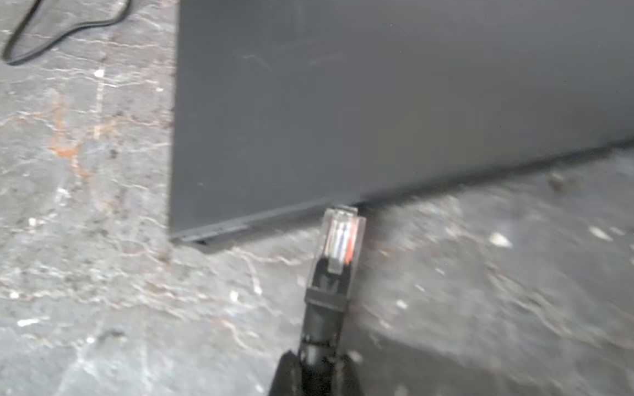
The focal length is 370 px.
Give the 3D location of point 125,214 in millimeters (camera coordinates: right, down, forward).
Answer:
(-70, 5, 138)

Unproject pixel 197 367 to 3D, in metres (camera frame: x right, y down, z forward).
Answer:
(-0.035, 0.046, 0.114)

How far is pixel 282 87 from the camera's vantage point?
114 mm

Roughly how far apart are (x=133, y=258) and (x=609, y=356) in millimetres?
142

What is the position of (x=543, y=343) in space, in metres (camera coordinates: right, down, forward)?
(0.059, 0.035, 0.099)

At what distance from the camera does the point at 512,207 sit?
113 mm

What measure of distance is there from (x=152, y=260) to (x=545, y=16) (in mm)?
145

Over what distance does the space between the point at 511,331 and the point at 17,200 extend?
0.18 metres

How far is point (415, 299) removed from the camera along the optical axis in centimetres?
10.9

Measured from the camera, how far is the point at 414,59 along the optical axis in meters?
0.11

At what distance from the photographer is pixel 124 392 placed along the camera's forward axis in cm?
11.5

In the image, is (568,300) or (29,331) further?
(29,331)

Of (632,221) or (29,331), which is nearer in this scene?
(632,221)

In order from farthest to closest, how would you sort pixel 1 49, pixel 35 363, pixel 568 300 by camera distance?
pixel 1 49, pixel 35 363, pixel 568 300

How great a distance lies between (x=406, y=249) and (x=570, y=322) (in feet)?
0.15

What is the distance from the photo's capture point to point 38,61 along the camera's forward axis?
182mm

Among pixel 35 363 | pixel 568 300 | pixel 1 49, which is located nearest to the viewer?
pixel 568 300

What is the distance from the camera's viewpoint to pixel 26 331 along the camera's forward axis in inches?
5.06

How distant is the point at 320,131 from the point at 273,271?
4.5 centimetres

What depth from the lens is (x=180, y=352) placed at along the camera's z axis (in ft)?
0.38

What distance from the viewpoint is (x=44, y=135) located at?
0.16 metres

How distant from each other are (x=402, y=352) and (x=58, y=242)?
0.13 m
